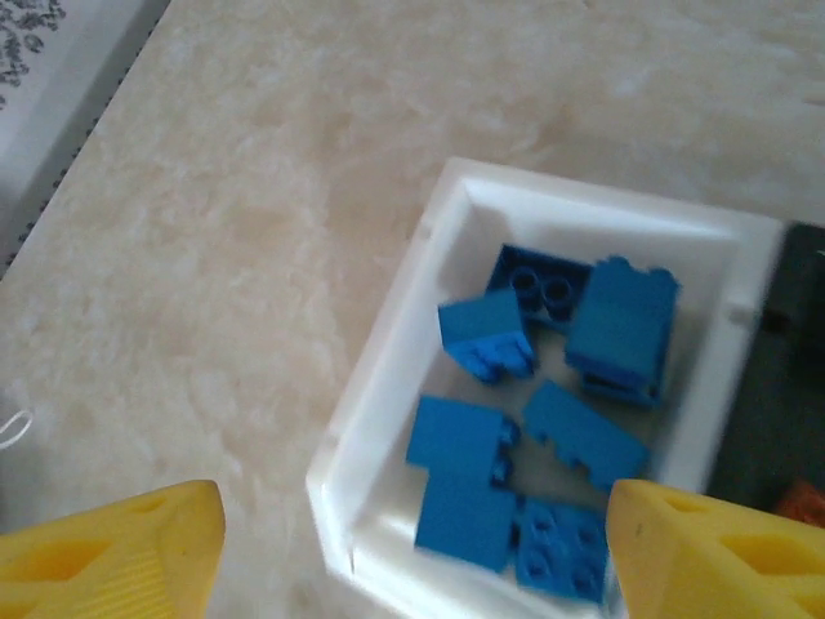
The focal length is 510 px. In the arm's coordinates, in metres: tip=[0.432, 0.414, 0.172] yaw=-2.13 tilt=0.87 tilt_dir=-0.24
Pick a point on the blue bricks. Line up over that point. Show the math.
Blue bricks: pixel (542, 426)
Where the gripper would land: (521, 504)
Gap right in the image ~ 0.011 m
Gap up in the image ~ 0.030 m
Image right, in the arm's axes = (cos(yaw), sin(yaw)) = (cos(-2.13), sin(-2.13)) = (-0.531, -0.848)
Image up, in the arm's axes = (-sin(yaw), cos(yaw)) = (0.848, -0.531)
Move = gap right * image right + gap up * image up = 0.011 * (-0.531, -0.848) + 0.030 * (0.848, -0.531) = (0.020, -0.025) m
Target = tip + move = (0.432, 0.414) + (0.020, -0.025) = (0.452, 0.389) m
Length of the move = sqrt(0.020**2 + (-0.025)**2) = 0.032 m
Lined up before moving (within 0.02 m)? 0.032 >= 0.02, so no
